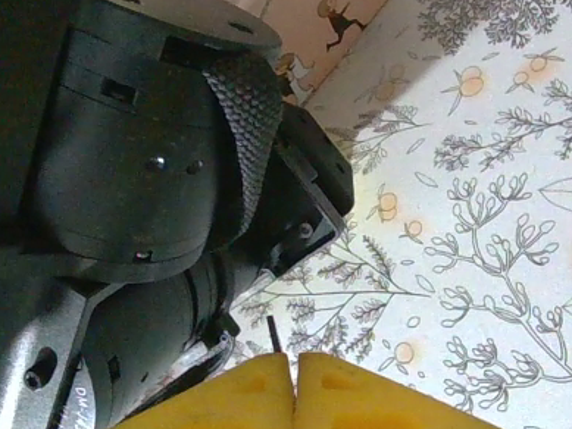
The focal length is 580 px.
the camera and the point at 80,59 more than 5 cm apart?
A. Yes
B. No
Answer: A
